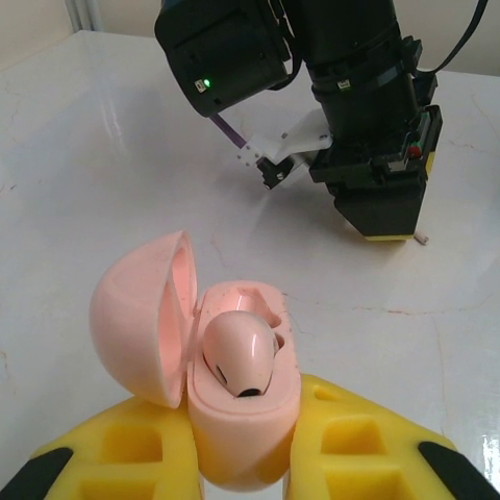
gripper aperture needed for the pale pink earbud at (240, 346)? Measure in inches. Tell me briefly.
Maybe 0.5 inches.
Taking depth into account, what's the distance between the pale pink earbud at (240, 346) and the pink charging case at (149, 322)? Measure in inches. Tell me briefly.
Looks like 0.6 inches.
